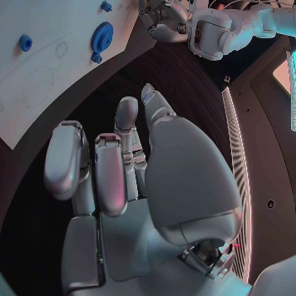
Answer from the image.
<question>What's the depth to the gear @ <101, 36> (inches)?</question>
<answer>6.6 in.</answer>
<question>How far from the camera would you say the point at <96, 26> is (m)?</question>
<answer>0.149 m.</answer>
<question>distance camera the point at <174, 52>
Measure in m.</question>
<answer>1.634 m.</answer>
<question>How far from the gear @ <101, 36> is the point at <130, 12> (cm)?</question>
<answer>11.1 cm.</answer>
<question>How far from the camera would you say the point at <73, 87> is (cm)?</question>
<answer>22.7 cm.</answer>
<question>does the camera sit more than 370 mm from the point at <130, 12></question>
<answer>No.</answer>
